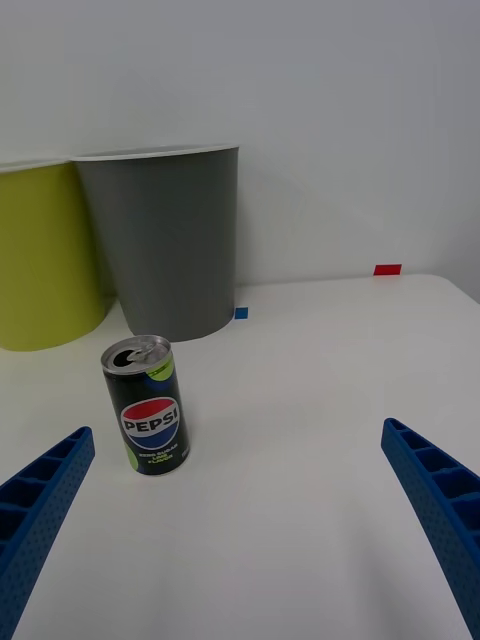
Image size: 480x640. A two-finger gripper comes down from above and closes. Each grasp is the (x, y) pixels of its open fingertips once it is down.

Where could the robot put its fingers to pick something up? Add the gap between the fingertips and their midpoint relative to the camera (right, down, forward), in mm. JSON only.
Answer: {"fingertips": [[94, 397], [189, 373]], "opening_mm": 74, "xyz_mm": [-72, 48, 304]}

